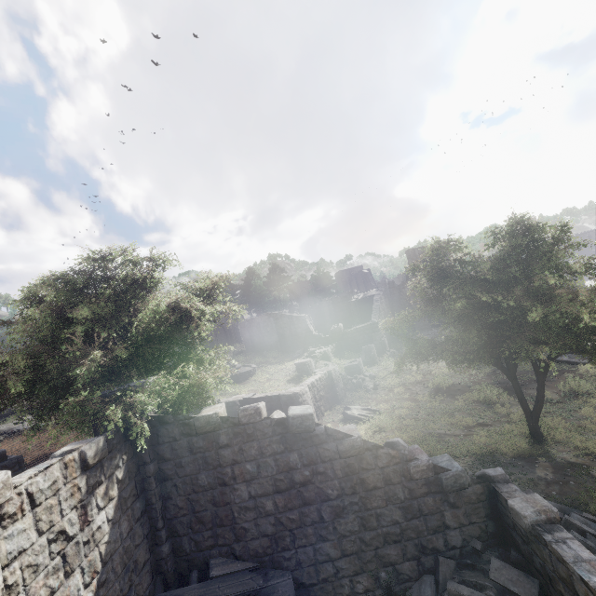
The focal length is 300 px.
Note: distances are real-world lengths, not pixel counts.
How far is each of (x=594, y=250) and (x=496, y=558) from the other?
9343 cm

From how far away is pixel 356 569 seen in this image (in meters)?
7.62

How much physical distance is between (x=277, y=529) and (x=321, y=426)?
2826 millimetres

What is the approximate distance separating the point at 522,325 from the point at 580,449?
5974 mm

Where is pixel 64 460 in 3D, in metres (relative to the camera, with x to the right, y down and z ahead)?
(-4.41, 3.07, 5.63)

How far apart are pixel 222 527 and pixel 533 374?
20.5 metres

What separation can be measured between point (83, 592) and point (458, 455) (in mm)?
13004

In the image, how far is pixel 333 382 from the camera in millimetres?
21203

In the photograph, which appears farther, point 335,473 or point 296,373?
point 296,373

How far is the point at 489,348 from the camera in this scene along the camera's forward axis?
1166 cm

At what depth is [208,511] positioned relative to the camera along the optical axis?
779cm

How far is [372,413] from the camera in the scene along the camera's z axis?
1823 cm

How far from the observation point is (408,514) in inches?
305

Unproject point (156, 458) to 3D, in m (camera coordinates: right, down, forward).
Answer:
(-3.75, 4.27, 7.93)

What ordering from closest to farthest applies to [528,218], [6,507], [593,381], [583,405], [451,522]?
[6,507] → [451,522] → [528,218] → [583,405] → [593,381]

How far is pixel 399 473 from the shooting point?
7.84 meters

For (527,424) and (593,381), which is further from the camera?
(593,381)

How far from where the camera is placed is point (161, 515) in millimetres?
7621

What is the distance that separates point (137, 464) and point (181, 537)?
2.26 m

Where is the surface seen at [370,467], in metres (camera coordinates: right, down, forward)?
(1.90, 4.45, 7.84)

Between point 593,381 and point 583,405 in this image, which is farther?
point 593,381

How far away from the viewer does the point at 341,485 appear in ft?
25.6

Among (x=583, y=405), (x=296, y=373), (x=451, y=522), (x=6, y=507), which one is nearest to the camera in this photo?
(x=6, y=507)
